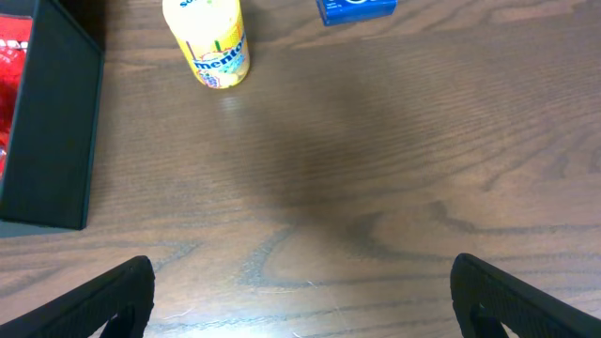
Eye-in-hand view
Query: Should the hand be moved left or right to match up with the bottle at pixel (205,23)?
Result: left
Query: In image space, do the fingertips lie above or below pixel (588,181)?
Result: below
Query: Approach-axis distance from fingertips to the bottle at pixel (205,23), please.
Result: 0.169m
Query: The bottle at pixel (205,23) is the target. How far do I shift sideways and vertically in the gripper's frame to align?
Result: left: 0.068m, up: 0.075m
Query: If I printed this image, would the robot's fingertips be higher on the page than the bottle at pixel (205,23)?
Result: no
